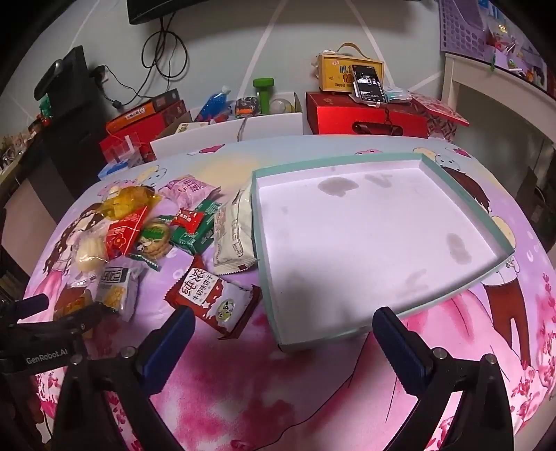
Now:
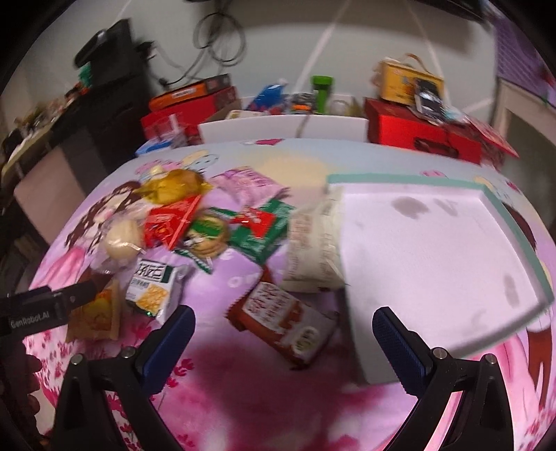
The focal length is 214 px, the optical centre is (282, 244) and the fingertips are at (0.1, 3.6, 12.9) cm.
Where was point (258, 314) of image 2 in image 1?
[189, 294]
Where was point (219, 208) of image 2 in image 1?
[165, 215]
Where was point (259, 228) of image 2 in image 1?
[190, 226]
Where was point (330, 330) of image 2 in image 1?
[249, 301]
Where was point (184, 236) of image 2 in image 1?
[136, 243]
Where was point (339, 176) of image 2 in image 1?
[263, 169]
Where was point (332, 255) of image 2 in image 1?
[241, 236]
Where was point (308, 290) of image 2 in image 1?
[233, 271]
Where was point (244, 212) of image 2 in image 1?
[179, 214]
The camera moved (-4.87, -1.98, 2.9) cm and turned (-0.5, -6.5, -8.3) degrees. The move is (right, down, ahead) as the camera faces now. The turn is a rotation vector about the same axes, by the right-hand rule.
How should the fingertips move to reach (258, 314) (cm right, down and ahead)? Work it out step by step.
Match in image 1: (189, 294)
Lens distortion: too large to triangulate
Depth ≈ 15.1 cm
Right of the camera ≈ -1.8 cm
Down from the camera ≈ 5.2 cm
Offset = (right, down, depth) - fingertips = (-1.8, 5.2, 15.1) - (0.1, 3.6, 12.9) = (-1.9, 1.6, 2.2) cm
Would closing now pinch that exact spot? no
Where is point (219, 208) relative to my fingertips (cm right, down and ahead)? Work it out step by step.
Match in image 1: (165, 215)
Lens distortion: too large to triangulate
Depth ≈ 25.8 cm
Right of the camera ≈ -7.9 cm
Down from the camera ≈ -4.5 cm
Offset = (right, down, depth) - fingertips = (-7.9, -4.5, 25.8) - (0.1, 3.6, 12.9) = (-8.0, -8.1, 12.9) cm
Would closing now pinch that exact spot? no
